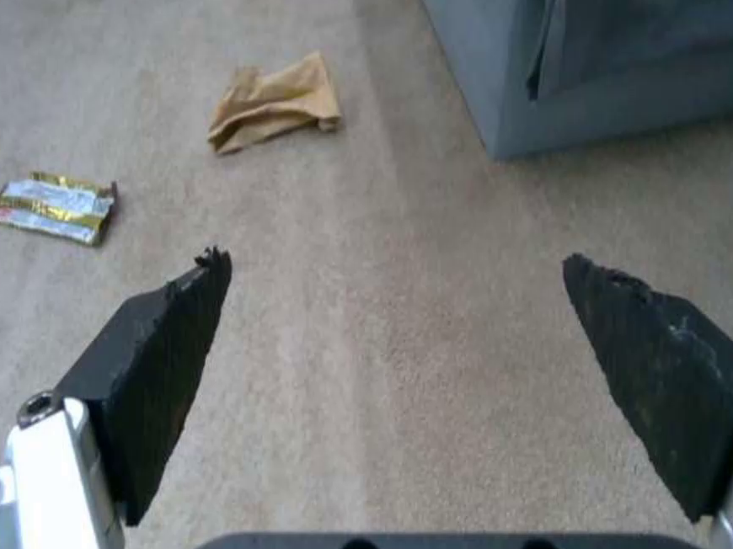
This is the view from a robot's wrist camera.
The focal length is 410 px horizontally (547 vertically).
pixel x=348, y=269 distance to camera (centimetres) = 45
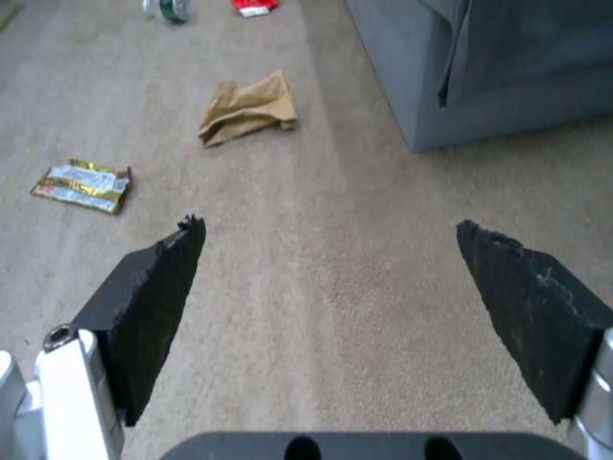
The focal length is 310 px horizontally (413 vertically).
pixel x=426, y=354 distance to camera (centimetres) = 35
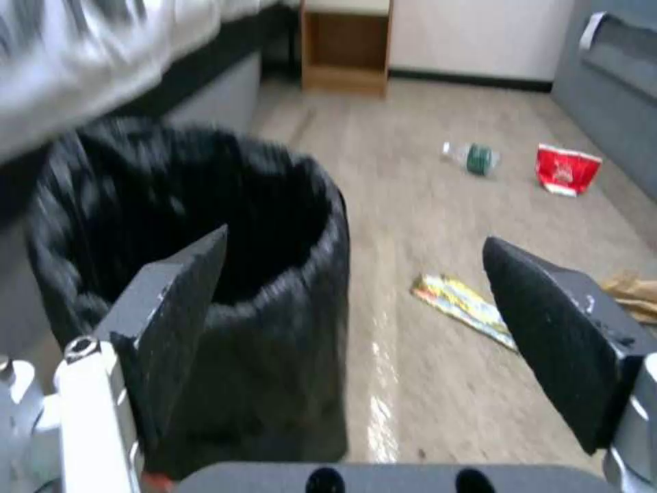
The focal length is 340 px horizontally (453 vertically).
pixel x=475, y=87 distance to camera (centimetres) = 173
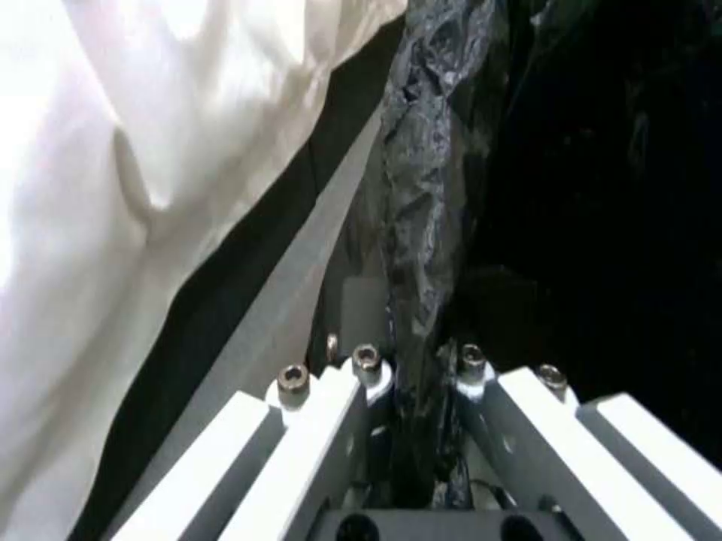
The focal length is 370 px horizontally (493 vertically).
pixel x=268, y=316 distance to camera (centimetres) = 37
